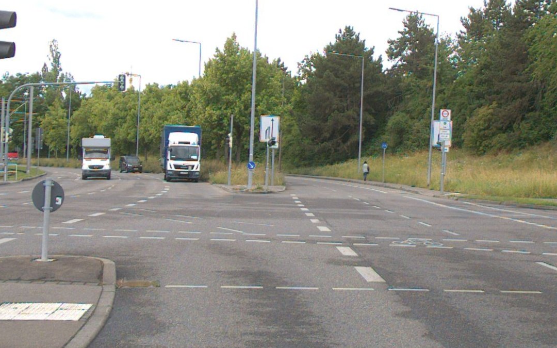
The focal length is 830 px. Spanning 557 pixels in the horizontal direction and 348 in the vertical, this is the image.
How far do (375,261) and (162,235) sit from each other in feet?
18.3

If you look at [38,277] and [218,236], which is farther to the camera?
[218,236]

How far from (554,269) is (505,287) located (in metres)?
2.16

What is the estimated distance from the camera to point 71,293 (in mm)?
9311

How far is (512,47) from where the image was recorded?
6933 centimetres

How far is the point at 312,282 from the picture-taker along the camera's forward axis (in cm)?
1051

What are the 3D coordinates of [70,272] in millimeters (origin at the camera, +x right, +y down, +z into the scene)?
(-2595, 1177, 10455)

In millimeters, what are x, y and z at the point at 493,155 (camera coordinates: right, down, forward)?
(18097, -1447, 69592)

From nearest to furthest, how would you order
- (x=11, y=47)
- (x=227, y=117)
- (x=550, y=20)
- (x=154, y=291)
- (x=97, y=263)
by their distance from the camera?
(x=11, y=47) < (x=154, y=291) < (x=97, y=263) < (x=227, y=117) < (x=550, y=20)

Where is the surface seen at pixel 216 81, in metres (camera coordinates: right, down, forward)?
(-4.70, -6.68, 63.05)

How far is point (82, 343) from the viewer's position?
22.3 feet

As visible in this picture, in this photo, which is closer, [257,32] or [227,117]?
[257,32]

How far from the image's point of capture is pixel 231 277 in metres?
10.9

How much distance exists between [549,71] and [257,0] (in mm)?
33087

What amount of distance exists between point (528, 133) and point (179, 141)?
2888 centimetres

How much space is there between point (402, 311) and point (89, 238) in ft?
28.6

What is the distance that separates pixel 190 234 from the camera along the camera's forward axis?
678 inches

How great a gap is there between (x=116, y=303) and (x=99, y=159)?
5260cm

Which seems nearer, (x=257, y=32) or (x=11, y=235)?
(x=11, y=235)

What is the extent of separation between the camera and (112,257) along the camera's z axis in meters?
12.7

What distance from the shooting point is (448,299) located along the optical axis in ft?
30.6

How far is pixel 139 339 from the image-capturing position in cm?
721

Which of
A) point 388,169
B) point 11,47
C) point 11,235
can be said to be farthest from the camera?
point 388,169
